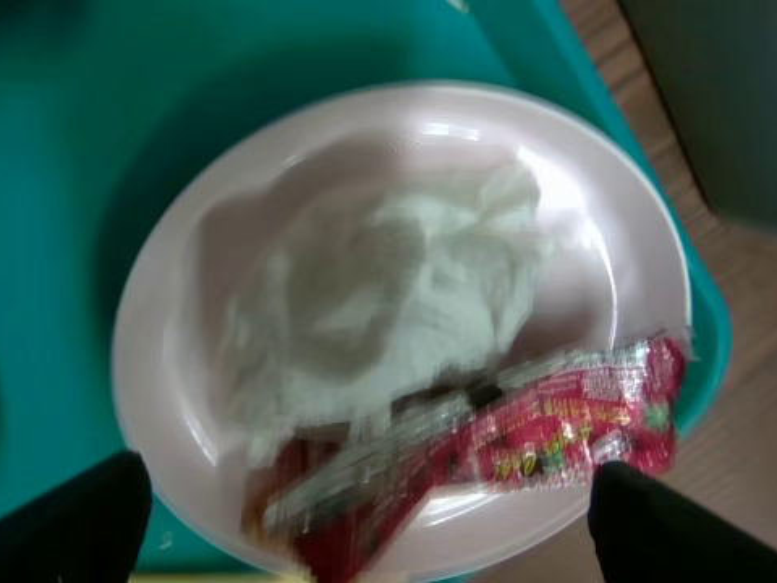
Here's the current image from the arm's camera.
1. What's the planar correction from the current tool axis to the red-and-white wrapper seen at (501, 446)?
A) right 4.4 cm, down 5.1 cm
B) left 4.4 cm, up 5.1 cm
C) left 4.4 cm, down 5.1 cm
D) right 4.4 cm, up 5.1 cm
A
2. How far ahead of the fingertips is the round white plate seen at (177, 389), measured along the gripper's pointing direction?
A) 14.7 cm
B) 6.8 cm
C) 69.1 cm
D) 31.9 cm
B
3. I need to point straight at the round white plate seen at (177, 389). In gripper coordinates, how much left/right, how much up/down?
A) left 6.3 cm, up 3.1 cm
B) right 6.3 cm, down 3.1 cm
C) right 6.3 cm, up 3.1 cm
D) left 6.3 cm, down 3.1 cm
D
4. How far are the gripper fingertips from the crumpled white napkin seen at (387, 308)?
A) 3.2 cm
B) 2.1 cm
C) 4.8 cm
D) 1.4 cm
C
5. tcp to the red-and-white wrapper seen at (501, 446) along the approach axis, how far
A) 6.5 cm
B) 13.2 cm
A
